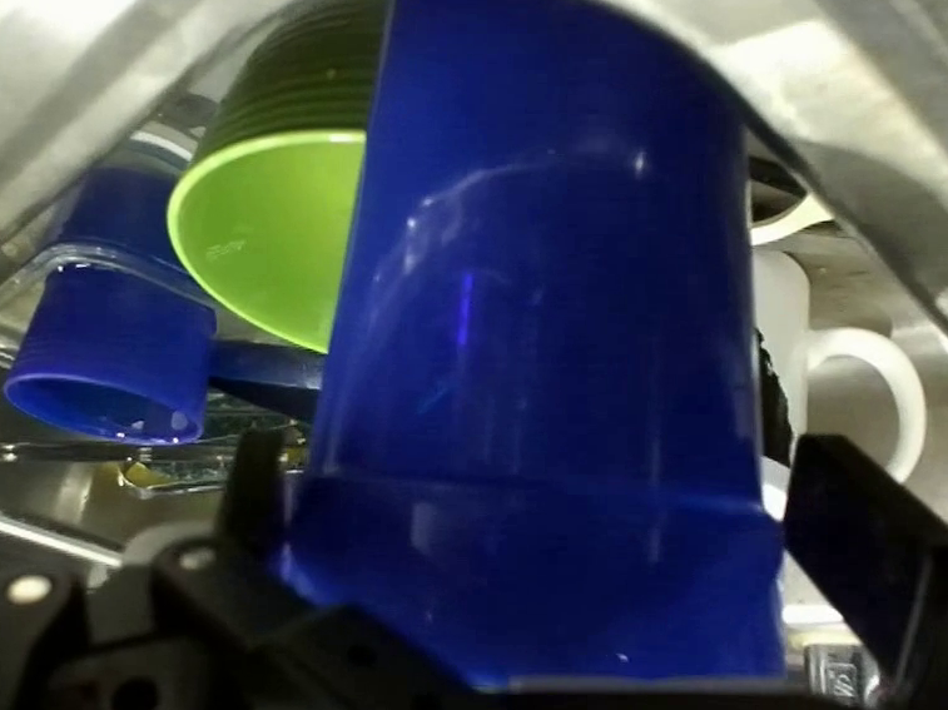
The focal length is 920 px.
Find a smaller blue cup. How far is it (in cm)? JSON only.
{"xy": [108, 378], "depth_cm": 32.7}
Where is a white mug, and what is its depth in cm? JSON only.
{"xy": [803, 347], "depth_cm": 35.0}
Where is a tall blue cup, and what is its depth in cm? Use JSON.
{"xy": [531, 519], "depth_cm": 12.6}
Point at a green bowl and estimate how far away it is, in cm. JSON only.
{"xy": [263, 197], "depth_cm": 28.8}
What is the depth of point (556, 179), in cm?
13.9
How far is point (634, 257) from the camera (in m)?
0.136
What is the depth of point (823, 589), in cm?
14.9
